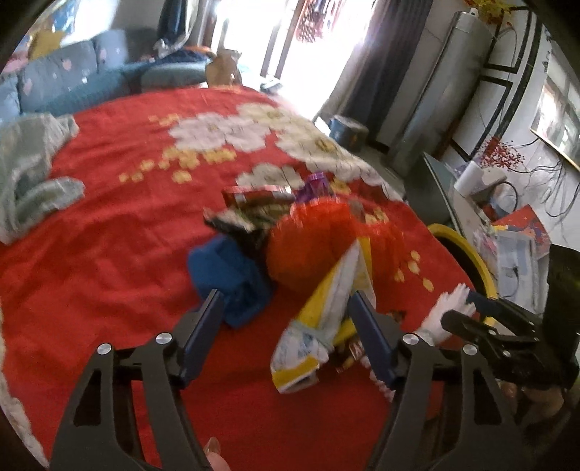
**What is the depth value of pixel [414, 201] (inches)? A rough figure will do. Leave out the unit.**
45

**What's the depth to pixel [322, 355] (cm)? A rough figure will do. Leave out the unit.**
12

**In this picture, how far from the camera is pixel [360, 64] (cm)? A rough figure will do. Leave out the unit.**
143

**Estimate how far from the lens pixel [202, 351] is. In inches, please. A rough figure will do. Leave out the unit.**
3

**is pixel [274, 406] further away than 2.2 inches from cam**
Yes

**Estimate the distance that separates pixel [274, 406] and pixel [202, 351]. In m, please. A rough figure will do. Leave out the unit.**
0.08

